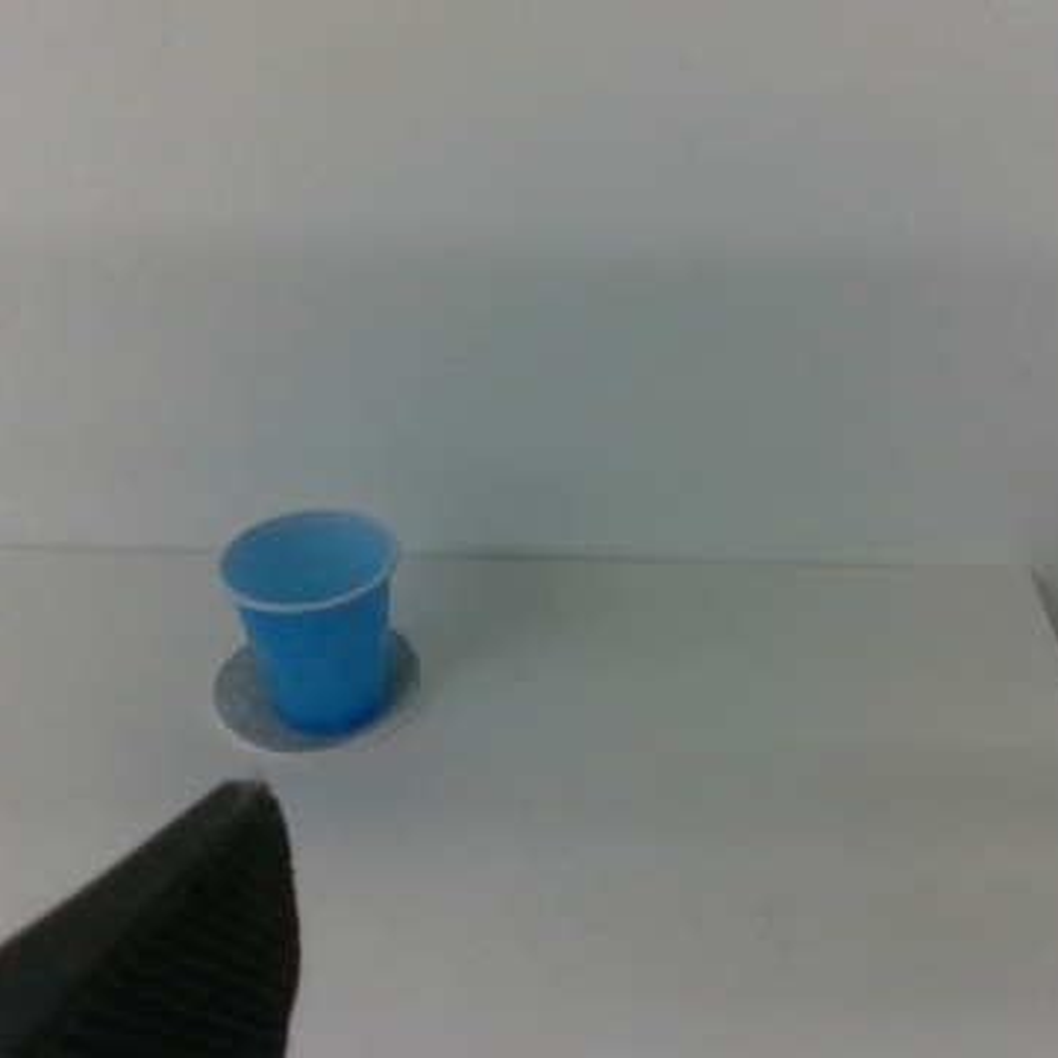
Determine whether the cup @ (310, 562) is wider than 8 centimetres.
=> no
Okay, and how long is the cup @ (310, 562)? Answer in centimetres.
=> 9
